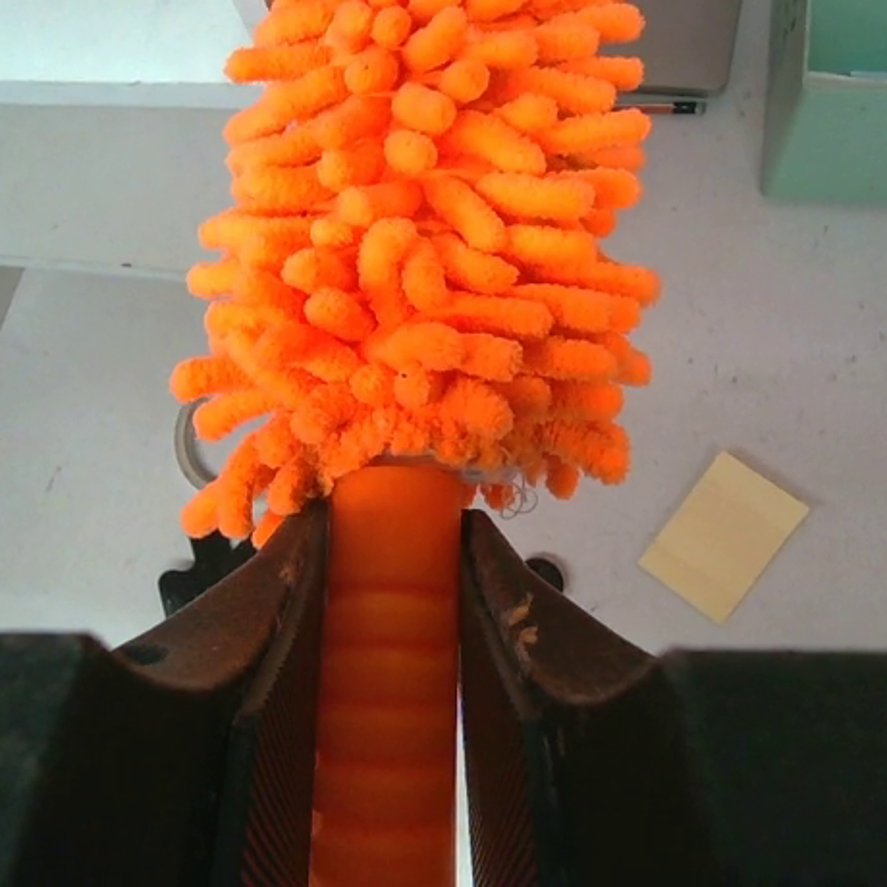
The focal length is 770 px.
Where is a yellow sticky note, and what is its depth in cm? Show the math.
Position in the image: (735, 519)
Endpoints: (679, 594), (767, 479)
Span in the image = sqrt((767 - 679)^2 + (594 - 479)^2) = 145 px
Real span ≈ 7.5 cm
Distance = focal length * real span / span in the image = 770 * 7.5 / 145 = 39.8 cm
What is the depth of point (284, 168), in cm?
14.1
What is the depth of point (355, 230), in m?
0.136
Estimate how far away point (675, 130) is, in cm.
48.6
